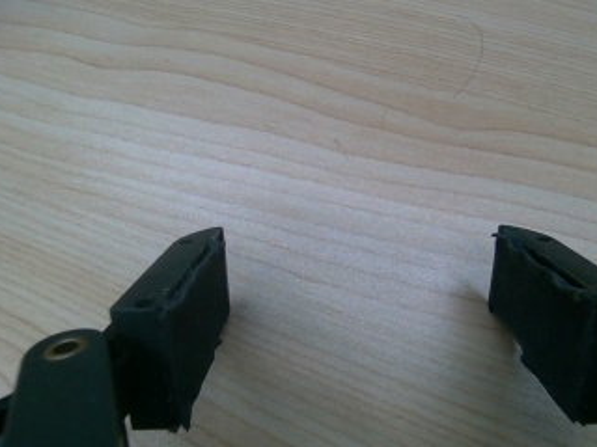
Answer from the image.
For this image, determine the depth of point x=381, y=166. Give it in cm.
12.4

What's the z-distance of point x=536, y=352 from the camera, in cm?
7.2

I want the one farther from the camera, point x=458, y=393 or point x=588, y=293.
point x=458, y=393

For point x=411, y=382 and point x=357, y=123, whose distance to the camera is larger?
point x=357, y=123

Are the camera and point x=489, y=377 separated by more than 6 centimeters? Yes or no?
Yes

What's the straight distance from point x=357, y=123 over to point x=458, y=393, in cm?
8.6

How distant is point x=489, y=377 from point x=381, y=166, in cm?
6.6

